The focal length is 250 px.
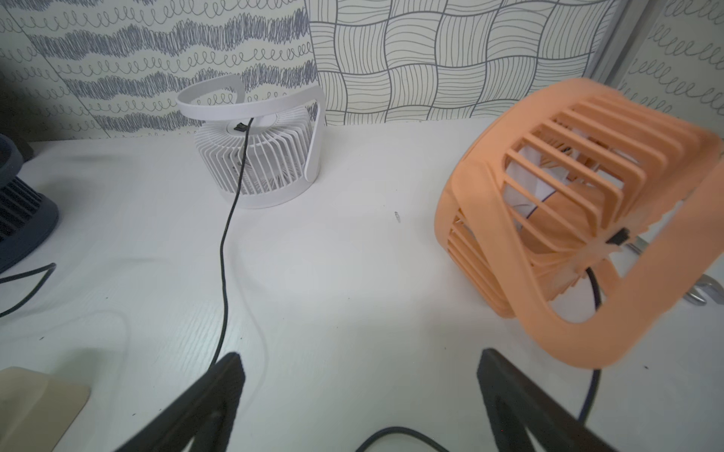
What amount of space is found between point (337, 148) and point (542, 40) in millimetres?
328

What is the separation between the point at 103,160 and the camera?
0.395m

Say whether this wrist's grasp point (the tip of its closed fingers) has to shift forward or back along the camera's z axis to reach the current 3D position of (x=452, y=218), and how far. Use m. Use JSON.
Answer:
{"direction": "forward", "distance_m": 0.059}

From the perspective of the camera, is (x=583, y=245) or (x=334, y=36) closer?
(x=583, y=245)

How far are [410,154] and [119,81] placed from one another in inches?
19.02

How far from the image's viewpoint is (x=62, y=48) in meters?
0.383

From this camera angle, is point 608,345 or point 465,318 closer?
point 608,345

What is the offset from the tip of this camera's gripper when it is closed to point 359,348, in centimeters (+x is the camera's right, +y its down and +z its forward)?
(0.0, 3.5, 8.8)

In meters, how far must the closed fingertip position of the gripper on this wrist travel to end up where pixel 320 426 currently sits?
0.092

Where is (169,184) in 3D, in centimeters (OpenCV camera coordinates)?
(-25.2, -4.7, 33.8)

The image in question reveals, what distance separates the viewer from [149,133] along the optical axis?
474 millimetres

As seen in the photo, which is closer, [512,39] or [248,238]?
[248,238]

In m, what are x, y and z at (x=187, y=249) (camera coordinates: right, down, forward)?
(-0.174, 0.027, 0.258)

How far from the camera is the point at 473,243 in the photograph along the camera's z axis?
0.152m

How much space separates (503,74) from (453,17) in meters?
0.114

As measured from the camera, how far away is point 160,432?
0.061m

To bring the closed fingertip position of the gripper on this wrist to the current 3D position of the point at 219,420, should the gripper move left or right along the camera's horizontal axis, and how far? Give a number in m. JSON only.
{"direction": "left", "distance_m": 0.046}

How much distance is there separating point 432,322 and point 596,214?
118 millimetres

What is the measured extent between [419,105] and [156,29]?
16.21 inches

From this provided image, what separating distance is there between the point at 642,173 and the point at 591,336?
0.235ft

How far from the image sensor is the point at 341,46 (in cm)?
38.2

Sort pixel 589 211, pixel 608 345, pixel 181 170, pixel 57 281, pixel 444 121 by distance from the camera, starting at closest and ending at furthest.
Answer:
pixel 608 345
pixel 589 211
pixel 57 281
pixel 181 170
pixel 444 121

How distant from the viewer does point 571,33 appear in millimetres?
347

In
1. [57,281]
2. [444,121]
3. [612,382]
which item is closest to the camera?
[612,382]

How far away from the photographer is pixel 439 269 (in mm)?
220

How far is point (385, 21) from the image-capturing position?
0.363 meters

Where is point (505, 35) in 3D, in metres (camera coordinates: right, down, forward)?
(0.212, -0.251, 0.365)
